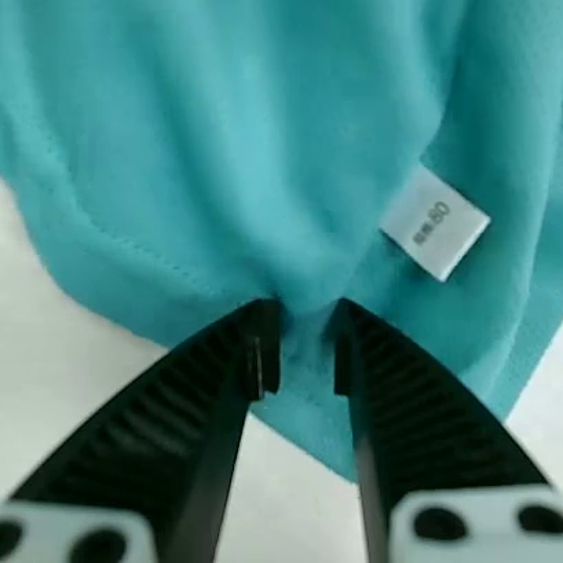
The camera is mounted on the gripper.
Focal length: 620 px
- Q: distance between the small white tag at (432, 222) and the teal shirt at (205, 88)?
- 5.3 cm
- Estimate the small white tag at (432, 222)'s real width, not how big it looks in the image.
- 1.8 cm
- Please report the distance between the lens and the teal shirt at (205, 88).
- 12.1 cm
